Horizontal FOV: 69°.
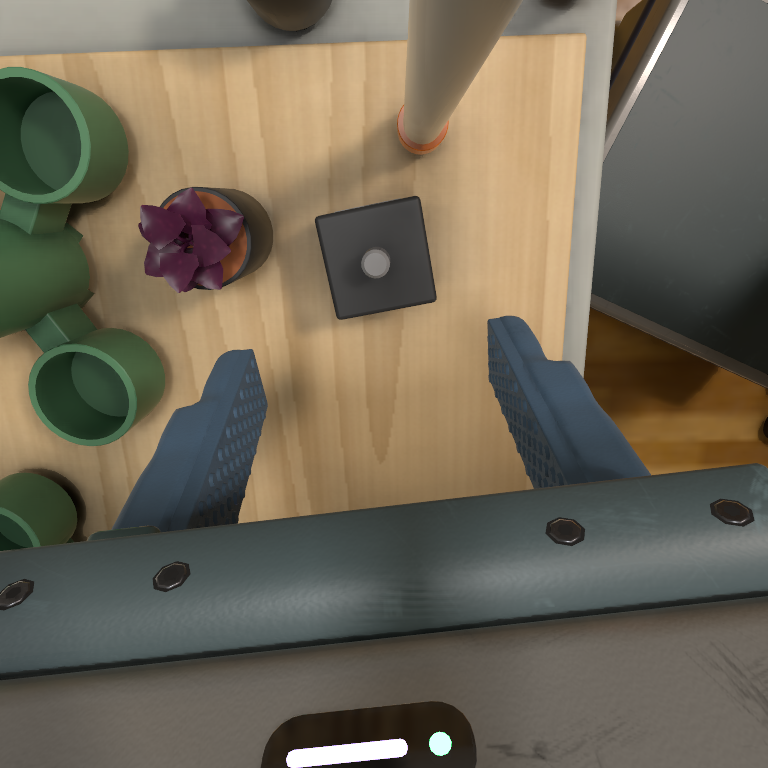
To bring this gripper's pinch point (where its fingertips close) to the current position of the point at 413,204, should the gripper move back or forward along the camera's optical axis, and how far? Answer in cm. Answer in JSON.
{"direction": "forward", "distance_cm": 5.9}

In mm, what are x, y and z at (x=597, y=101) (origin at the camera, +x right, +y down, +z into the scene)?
(95, -126, 248)

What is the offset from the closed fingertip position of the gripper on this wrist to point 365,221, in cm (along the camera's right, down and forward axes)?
(-0.4, -6.0, 6.2)

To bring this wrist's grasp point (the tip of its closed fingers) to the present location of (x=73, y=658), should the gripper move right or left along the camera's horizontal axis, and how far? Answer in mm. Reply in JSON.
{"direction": "left", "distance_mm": 32}

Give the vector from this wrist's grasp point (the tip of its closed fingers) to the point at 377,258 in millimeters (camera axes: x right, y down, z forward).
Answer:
(0, -43, 52)

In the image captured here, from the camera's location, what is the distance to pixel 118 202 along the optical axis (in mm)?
258

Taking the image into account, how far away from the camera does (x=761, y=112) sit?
0.720m

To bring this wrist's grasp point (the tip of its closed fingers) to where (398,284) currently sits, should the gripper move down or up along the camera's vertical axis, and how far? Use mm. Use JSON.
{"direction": "up", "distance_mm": 36}

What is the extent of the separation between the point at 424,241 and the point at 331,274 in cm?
4.1

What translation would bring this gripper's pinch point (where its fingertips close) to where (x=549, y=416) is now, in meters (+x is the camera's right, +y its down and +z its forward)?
(0.037, 0.013, -0.050)

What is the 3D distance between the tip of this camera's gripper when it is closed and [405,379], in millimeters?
119

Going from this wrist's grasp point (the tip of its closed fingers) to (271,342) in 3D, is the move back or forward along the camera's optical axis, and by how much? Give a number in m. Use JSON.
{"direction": "forward", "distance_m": 0.114}

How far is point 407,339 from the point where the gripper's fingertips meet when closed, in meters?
0.114

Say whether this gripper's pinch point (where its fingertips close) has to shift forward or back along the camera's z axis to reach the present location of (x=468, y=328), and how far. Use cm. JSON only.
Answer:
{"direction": "forward", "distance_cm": 10.9}

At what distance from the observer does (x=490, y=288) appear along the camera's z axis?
0.266 m

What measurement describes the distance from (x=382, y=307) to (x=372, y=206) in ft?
0.135

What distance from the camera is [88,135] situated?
20.9 centimetres

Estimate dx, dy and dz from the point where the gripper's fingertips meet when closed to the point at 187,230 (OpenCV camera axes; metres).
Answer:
(-0.069, -0.050, 0.039)

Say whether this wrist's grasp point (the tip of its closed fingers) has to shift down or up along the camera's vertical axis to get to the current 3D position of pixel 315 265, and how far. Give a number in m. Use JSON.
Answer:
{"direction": "up", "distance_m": 0.050}

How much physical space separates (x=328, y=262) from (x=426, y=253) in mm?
41
